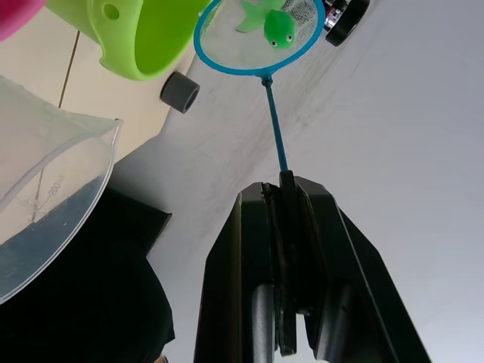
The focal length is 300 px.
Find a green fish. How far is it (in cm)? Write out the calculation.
Pixel: (277, 27)
Endpoints: (239, 24), (295, 24)
Size in pixels = 295 − 239 = 56 px
True size ≈ 3.3 cm
Depth = focal length × true size / size in pixels = 300 × 3.3 / 56 = 17.7 cm
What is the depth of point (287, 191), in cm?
8.1
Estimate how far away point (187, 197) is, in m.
0.76
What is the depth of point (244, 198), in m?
0.08
